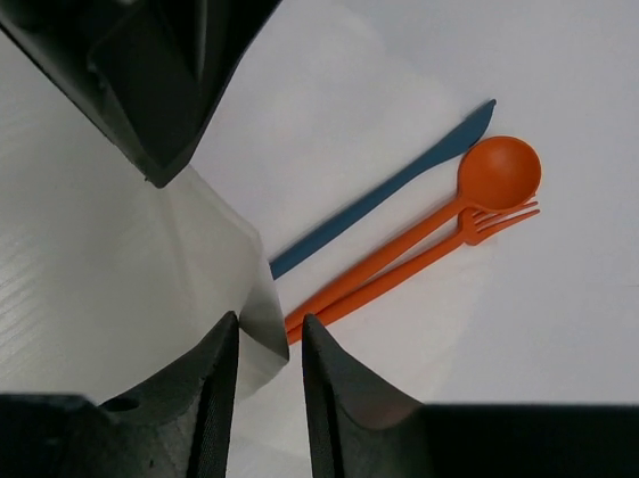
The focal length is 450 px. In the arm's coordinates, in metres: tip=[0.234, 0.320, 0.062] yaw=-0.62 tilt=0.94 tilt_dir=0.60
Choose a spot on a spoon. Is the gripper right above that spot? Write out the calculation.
Spoon: at (499, 171)
Spot straight below the gripper: (244, 319)
Gap right in the image ≈ 0.159 m
Gap up in the image ≈ 0.074 m
Image right, in the arm's axes = (cos(yaw), sin(yaw)) = (cos(-0.62), sin(-0.62)) = (0.814, -0.581)
Image up, in the arm's axes = (-sin(yaw), cos(yaw)) = (0.581, 0.814)
Move = gap right × image right + gap up × image up = 0.159 × (0.814, -0.581) + 0.074 × (0.581, 0.814) = (0.172, -0.032) m
New position = tip + move = (0.234, 0.320) + (0.172, -0.032) = (0.406, 0.288) m
Length of the move = √(0.172² + (-0.032)²) = 0.175 m
Lined up (within 0.02 m)? 0.175 ≥ 0.02, so no
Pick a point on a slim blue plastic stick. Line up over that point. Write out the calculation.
Slim blue plastic stick: at (453, 145)
Spot straight below the gripper: (244, 319)
Gap right in the image ≈ 0.129 m
Gap up in the image ≈ 0.086 m
Image right, in the arm's axes = (cos(yaw), sin(yaw)) = (cos(-0.62), sin(-0.62)) = (0.814, -0.581)
Image up, in the arm's axes = (-sin(yaw), cos(yaw)) = (0.581, 0.814)
Move = gap right × image right + gap up × image up = 0.129 × (0.814, -0.581) + 0.086 × (0.581, 0.814) = (0.155, -0.005) m
New position = tip + move = (0.234, 0.320) + (0.155, -0.005) = (0.389, 0.315) m
Length of the move = √(0.155² + (-0.005)²) = 0.155 m
Lined up to begin with (within 0.02 m)? 0.155 ≥ 0.02, so no
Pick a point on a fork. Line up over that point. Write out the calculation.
Fork: at (476, 224)
Spot straight below the gripper: (244, 319)
Gap right in the image ≈ 0.148 m
Gap up in the image ≈ 0.044 m
Image right, in the arm's axes = (cos(yaw), sin(yaw)) = (cos(-0.62), sin(-0.62)) = (0.814, -0.581)
Image up, in the arm's axes = (-sin(yaw), cos(yaw)) = (0.581, 0.814)
Move = gap right × image right + gap up × image up = 0.148 × (0.814, -0.581) + 0.044 × (0.581, 0.814) = (0.146, -0.050) m
New position = tip + move = (0.234, 0.320) + (0.146, -0.050) = (0.380, 0.270) m
Length of the move = √(0.146² + (-0.050)²) = 0.154 m
Lined up to begin with (within 0.02 m)? 0.154 ≥ 0.02, so no
